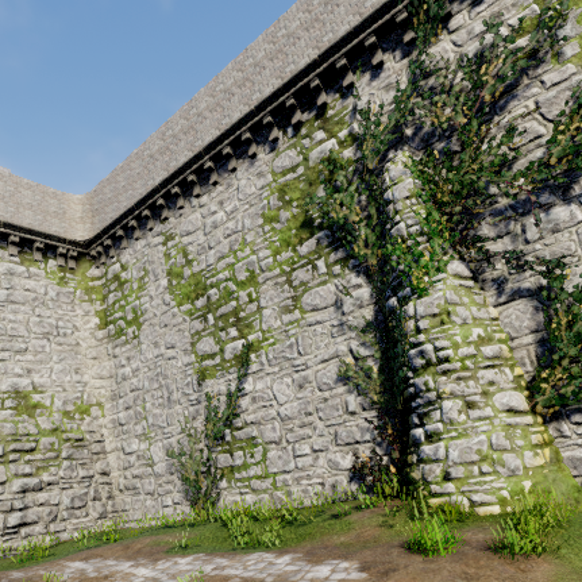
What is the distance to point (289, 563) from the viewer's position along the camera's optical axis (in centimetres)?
722

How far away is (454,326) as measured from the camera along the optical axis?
381 inches

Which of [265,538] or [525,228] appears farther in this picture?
[525,228]

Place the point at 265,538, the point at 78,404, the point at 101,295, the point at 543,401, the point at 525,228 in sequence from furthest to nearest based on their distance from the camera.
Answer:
1. the point at 101,295
2. the point at 78,404
3. the point at 525,228
4. the point at 265,538
5. the point at 543,401

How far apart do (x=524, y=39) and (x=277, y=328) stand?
32.4 feet

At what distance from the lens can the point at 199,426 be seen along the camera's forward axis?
50.5 feet

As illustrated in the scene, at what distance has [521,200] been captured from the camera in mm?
10306

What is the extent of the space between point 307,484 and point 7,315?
46.2ft

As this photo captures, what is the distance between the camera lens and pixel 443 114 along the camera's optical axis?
1151 cm

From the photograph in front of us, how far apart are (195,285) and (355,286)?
277 inches

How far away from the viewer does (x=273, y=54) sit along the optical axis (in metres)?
15.6

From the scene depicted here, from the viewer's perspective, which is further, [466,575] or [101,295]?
[101,295]

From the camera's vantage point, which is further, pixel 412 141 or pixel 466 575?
pixel 412 141

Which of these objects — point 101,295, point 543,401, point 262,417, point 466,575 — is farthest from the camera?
point 101,295

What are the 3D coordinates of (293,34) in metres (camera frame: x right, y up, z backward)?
(0.11, 8.27, -15.20)

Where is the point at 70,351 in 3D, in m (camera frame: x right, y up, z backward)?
(-9.83, -2.79, -19.29)

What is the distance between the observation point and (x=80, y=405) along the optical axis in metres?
18.6

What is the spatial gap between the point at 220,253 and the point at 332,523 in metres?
10.3

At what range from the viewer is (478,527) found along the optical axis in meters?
7.30

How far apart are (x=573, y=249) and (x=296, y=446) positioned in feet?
29.0

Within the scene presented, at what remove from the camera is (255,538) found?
1013 centimetres

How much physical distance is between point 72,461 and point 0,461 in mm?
2549

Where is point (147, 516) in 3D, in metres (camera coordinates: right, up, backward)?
(-5.65, -8.93, -16.24)
